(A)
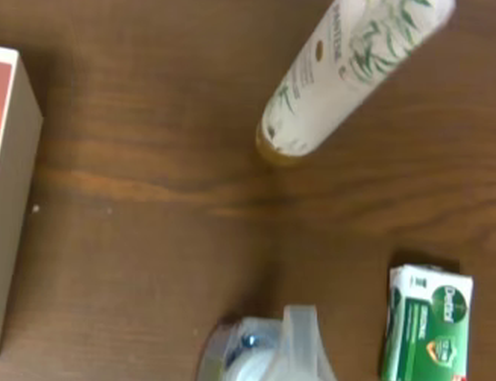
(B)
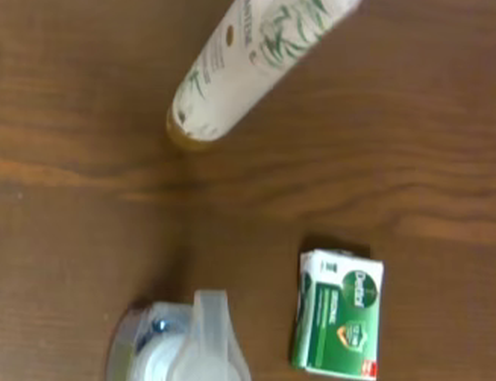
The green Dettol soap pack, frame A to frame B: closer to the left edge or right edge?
left edge

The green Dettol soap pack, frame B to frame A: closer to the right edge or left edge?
right edge

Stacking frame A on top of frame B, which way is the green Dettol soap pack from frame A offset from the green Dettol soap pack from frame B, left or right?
right

